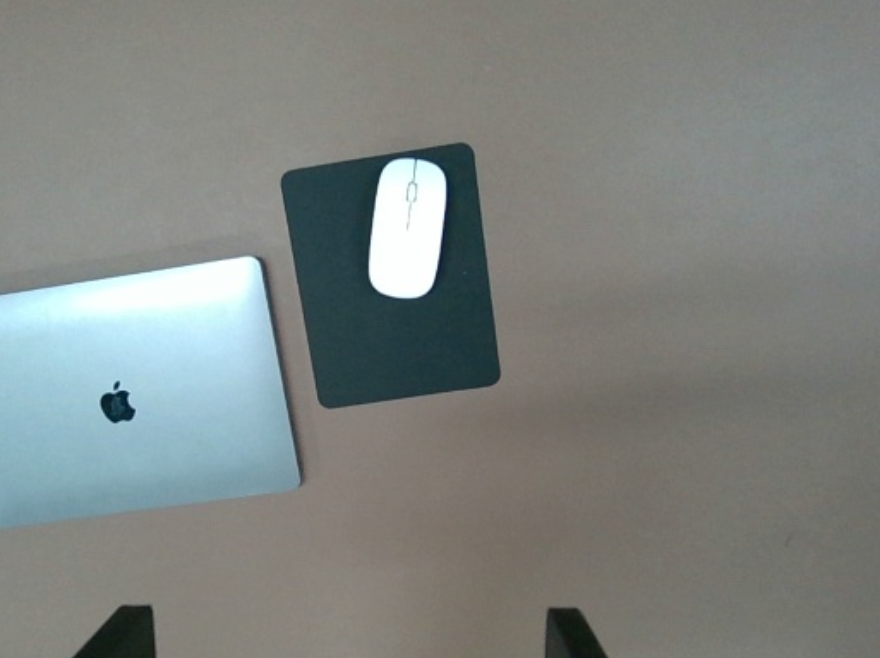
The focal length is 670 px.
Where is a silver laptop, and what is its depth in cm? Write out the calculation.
Position in the image: (124, 393)
Opposite edges: (94, 282), (130, 509)
Apparent size = sqrt((130 - 94)^2 + (509 - 282)^2) = 230 px
True size: about 21.0 cm
Distance = focal length * true size / apparent size = 670 * 21.0 / 230 = 61.2 cm
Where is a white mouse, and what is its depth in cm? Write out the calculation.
Position in the image: (410, 199)
Opposite edges: (400, 296), (414, 158)
Apparent size = sqrt((414 - 400)^2 + (296 - 158)^2) = 139 px
True size: about 11.3 cm
Distance = focal length * true size / apparent size = 670 * 11.3 / 139 = 54.5 cm
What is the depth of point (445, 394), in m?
0.598
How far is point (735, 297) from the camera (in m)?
0.577
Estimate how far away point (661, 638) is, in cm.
64.5
